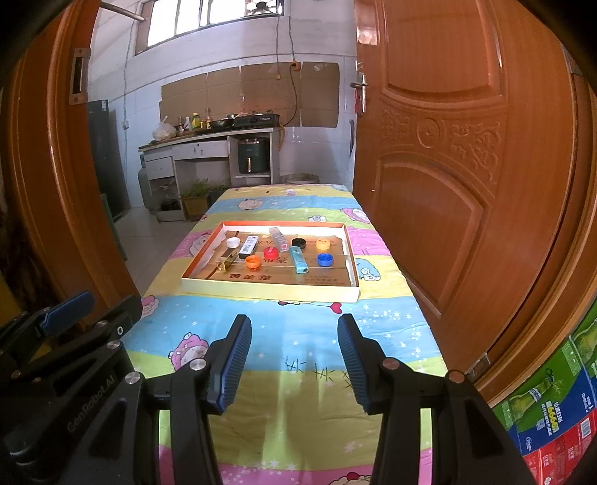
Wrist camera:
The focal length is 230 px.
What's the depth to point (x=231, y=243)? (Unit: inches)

19.6

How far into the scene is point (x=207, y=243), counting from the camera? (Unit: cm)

46.6

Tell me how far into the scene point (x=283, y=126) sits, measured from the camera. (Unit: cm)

184.9

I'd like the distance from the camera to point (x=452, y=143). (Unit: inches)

17.0

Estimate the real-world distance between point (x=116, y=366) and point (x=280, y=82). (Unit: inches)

88.9

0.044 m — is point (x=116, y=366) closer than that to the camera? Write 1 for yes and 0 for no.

0

